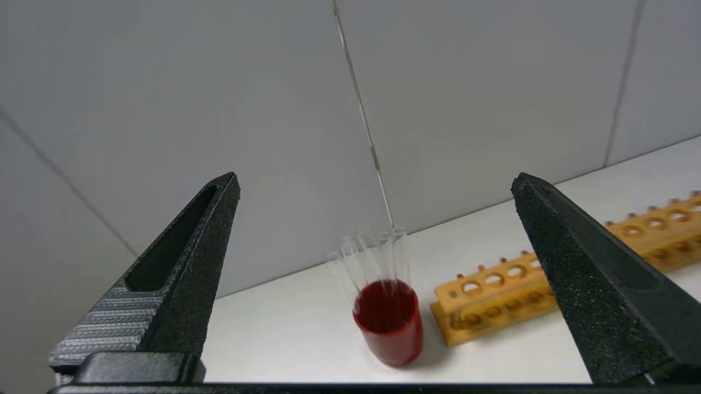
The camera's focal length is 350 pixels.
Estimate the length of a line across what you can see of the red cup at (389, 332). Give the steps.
Physical span ~ 10.7 cm
Edge pixels: (380, 280), (395, 366)
Span in pixels = sqrt((395 - 380)**2 + (366 - 280)**2) = 87 px
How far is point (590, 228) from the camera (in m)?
0.09
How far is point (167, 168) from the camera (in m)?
0.48
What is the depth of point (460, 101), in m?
0.49
